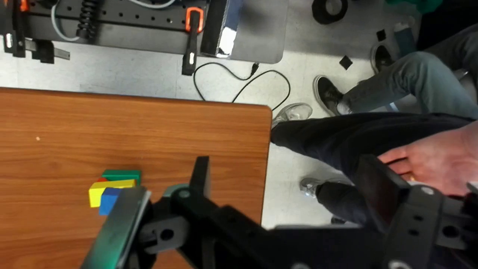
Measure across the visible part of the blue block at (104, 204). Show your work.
Real size ≈ 3.8 cm
Endpoints: (100, 214), (113, 188)
Size in the image = √((113 - 100)² + (214 - 188)²) = 29 px
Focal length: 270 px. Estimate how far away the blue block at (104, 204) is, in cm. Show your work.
Depth = focal length × real size / size in the image = 270 × 3.8 / 29 = 35.4 cm
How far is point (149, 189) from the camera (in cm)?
50.3
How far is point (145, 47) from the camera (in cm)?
47.7
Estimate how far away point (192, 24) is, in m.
0.467
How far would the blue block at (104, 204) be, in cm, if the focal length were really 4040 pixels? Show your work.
Depth = focal length × real size / size in the image = 4040 × 3.8 / 29 = 529.4 cm
